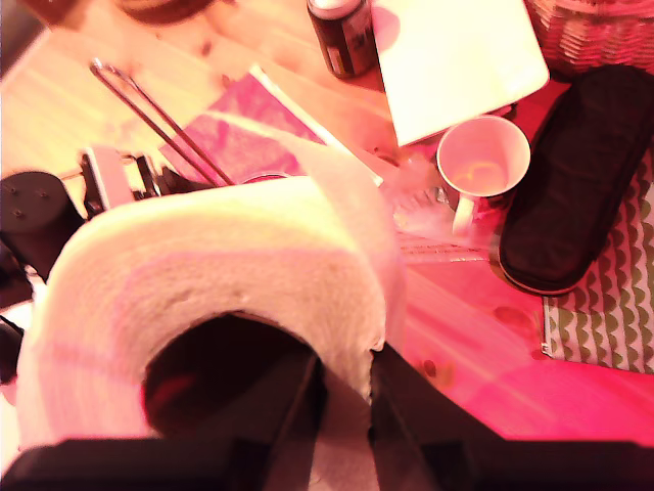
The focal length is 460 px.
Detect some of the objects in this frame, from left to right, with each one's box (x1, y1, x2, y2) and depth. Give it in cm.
1. pink paper booklet: [160, 65, 348, 183]; 58.3 cm
2. dark drink can: [308, 0, 377, 78]; 49.8 cm
3. white notebook: [372, 0, 549, 145]; 47.6 cm
4. clear plastic bag: [381, 177, 507, 263]; 50.7 cm
5. white mug: [436, 116, 530, 235]; 49.2 cm
6. black pencil case: [500, 65, 654, 295]; 43.2 cm
7. wicker basket: [525, 0, 654, 75]; 44.8 cm
8. patterned fabric pouch: [543, 146, 654, 374]; 41.9 cm

